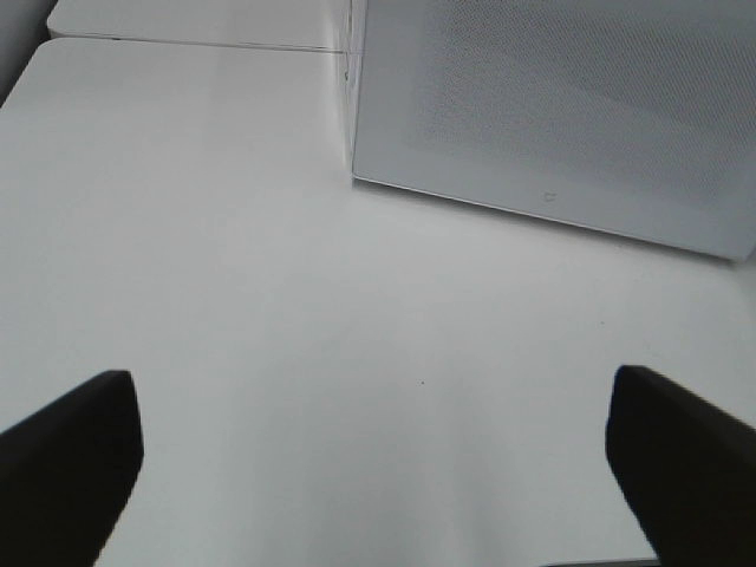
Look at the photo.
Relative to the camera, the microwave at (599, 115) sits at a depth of 17.3 inches.
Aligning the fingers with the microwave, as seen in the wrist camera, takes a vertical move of 0.6 inches up.
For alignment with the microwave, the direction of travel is right.
